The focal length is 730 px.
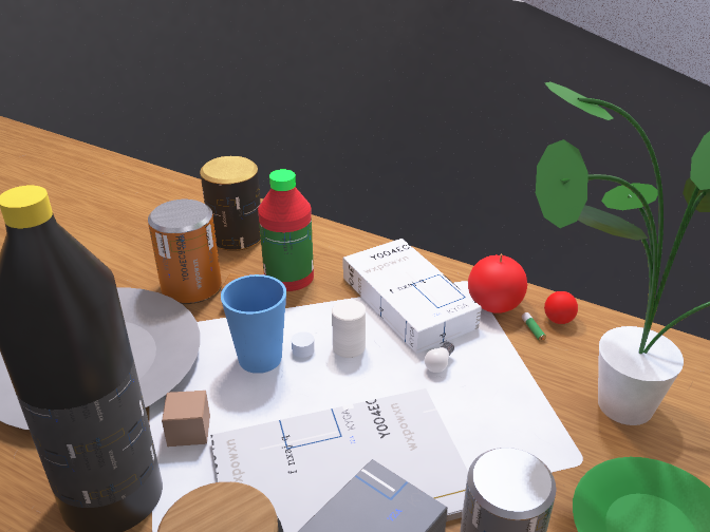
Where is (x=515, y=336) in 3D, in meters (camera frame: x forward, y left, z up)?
(0.856, -0.189, -0.083)

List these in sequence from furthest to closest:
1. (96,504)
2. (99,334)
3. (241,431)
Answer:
(241,431) → (96,504) → (99,334)

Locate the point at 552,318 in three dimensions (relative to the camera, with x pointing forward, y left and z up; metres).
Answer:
(0.860, -0.235, -0.062)

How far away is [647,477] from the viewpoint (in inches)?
26.43

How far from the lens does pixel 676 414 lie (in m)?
0.751

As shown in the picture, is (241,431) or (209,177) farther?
(209,177)

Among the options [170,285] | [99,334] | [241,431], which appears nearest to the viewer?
[99,334]

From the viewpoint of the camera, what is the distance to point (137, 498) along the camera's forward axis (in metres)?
0.640

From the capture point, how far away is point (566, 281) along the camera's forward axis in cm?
232.6

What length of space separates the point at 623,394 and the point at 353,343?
0.290 metres

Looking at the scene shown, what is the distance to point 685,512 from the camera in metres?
0.647

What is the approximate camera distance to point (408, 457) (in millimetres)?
696

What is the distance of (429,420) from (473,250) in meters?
1.781

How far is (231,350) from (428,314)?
0.746ft

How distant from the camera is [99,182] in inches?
45.85

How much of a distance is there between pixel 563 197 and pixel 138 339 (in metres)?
0.531

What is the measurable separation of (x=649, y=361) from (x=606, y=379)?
0.045 metres

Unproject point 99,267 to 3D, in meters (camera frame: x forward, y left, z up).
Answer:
(0.544, 0.185, -0.001)

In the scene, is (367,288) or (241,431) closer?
(241,431)

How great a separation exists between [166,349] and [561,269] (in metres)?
1.790

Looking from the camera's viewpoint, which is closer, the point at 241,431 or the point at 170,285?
the point at 241,431

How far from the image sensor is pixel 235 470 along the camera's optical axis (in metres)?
0.687

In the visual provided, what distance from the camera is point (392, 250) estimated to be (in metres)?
0.945
